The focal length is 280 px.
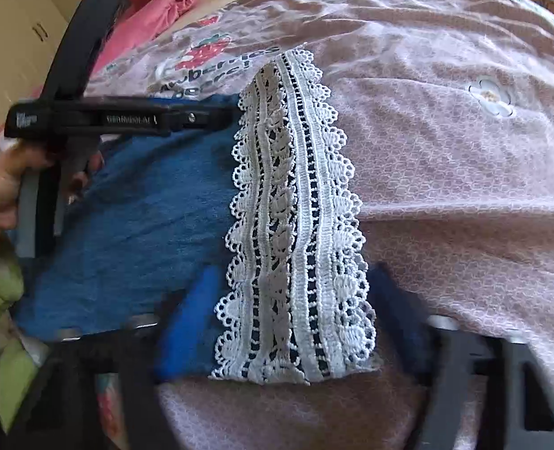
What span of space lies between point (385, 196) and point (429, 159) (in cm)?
3.1

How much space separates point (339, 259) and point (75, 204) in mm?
266

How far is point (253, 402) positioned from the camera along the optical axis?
104 mm

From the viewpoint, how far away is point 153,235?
16.1 centimetres

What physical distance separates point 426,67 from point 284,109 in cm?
10.4

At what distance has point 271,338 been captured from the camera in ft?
0.33

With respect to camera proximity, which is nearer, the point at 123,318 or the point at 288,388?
the point at 288,388

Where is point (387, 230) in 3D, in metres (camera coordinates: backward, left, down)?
(-0.114, -0.048, 0.003)

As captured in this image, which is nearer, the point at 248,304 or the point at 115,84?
the point at 248,304

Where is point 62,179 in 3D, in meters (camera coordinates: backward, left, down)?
(-0.161, 0.166, -0.030)

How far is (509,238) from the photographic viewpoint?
0.282ft

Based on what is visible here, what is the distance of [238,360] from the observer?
10.3 centimetres

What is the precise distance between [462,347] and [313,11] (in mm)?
361

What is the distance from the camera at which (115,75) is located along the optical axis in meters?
0.45

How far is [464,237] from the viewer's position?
97 millimetres

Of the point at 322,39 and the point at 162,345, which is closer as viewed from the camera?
the point at 162,345

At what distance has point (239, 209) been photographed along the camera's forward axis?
0.474 ft

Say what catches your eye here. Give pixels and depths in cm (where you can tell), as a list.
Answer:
- blue denim pants [141,219]: 17.2 cm
- white lace hem band [293,201]
